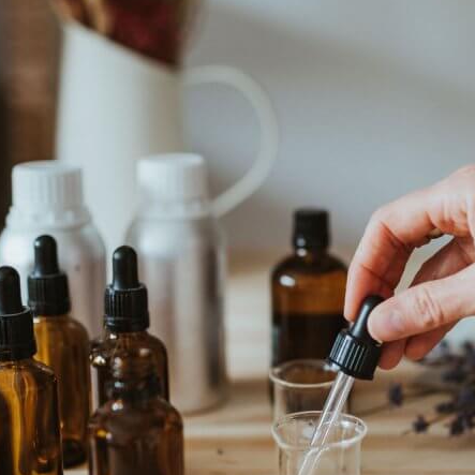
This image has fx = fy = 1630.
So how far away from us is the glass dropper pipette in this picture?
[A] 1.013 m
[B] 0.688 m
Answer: B
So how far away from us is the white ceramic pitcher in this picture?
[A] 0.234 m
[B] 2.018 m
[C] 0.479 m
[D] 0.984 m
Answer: D
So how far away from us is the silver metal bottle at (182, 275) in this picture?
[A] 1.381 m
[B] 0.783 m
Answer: B
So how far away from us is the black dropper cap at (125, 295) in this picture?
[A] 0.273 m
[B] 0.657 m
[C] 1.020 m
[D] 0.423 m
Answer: B
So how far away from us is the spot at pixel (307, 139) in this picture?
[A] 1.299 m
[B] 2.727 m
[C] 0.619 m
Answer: A
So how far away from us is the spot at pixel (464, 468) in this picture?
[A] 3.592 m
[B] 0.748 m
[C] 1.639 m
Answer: B
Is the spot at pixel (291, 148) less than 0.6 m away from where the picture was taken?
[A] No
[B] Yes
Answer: A
